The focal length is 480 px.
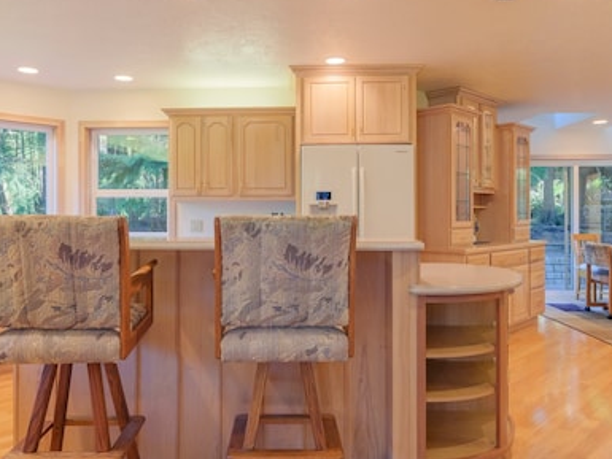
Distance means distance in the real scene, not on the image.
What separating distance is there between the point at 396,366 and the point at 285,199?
8.53 feet

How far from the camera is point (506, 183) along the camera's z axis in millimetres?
5307

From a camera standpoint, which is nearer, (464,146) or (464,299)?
(464,299)

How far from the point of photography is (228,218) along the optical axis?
1.64 meters

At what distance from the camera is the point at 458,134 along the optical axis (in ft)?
14.7

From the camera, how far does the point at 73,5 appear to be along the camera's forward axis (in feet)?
8.82

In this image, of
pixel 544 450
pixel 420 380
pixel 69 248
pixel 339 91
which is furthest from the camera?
pixel 339 91

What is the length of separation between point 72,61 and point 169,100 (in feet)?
3.70

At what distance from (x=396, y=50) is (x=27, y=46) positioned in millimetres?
2687

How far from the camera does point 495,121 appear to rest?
523 cm

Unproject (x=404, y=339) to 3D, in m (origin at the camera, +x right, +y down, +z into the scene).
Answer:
(0.41, 0.46, 2.07)

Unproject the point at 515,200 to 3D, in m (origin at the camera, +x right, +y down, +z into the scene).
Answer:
(2.23, -0.31, 5.32)

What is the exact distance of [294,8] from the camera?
9.14 feet

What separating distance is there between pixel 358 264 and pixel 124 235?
1024mm

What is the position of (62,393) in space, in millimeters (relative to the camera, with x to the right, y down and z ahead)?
(-1003, 671, 1952)

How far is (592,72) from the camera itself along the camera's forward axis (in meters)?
4.23

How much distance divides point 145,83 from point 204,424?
3.37 metres

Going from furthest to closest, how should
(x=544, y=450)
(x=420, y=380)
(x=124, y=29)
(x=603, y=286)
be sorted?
1. (x=603, y=286)
2. (x=124, y=29)
3. (x=544, y=450)
4. (x=420, y=380)

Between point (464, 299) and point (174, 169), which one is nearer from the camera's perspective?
point (464, 299)

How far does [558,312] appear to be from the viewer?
5.90m

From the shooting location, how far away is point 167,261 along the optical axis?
7.20ft

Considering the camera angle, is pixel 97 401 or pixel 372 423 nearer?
pixel 97 401

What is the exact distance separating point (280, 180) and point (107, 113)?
1.92 metres
